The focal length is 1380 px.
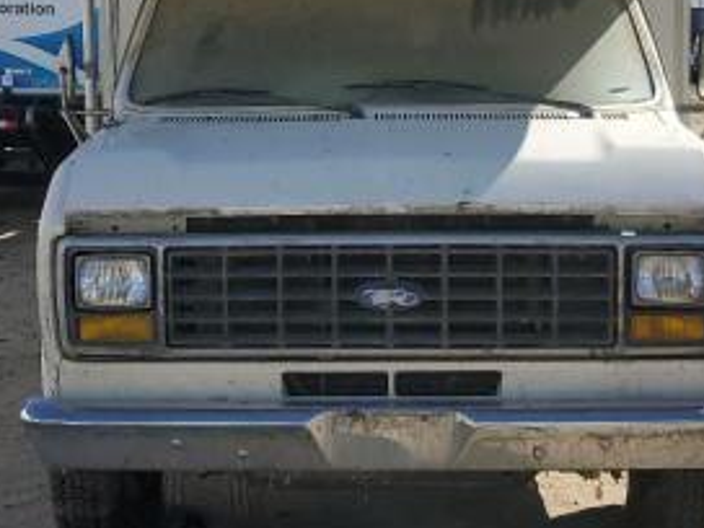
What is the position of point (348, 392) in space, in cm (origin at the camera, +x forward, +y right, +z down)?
(410, -1, 37)

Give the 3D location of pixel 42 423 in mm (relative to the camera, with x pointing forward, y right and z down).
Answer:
(4080, -894, 456)

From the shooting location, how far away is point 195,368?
409 centimetres

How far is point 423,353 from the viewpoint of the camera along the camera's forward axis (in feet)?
13.2

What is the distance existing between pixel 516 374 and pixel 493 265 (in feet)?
1.08

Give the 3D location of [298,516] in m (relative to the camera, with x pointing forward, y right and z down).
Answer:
(5.27, -0.20, 0.94)

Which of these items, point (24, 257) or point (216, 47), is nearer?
point (216, 47)

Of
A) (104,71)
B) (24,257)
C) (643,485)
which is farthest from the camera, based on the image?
(24,257)

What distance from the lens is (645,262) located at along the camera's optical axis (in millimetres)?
3953

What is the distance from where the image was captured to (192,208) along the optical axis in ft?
13.2

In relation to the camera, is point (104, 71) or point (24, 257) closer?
point (104, 71)

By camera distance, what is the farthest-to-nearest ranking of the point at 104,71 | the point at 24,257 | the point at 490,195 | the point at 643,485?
the point at 24,257, the point at 104,71, the point at 643,485, the point at 490,195

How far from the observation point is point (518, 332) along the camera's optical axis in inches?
158

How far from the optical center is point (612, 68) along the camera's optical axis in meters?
4.83

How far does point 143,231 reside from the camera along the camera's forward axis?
405 centimetres

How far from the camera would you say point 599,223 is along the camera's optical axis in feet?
13.1

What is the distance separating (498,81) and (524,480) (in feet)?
5.53

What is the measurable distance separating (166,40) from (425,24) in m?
0.95

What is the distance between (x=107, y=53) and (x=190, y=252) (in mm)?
1733

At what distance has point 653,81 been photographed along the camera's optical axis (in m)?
4.82

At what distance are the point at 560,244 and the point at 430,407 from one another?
599mm

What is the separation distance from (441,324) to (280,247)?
0.52 metres
